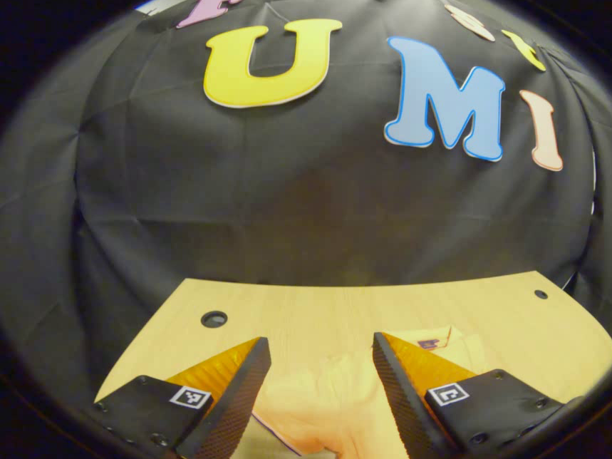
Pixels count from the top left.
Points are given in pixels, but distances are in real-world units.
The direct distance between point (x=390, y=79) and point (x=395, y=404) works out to 586 mm.
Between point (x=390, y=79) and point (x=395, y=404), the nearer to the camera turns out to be point (x=395, y=404).
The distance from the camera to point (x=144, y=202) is 472 mm.
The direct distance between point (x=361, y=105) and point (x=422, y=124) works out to 142 mm.
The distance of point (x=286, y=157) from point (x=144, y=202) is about 381 mm.
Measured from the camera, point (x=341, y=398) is 226 mm away.
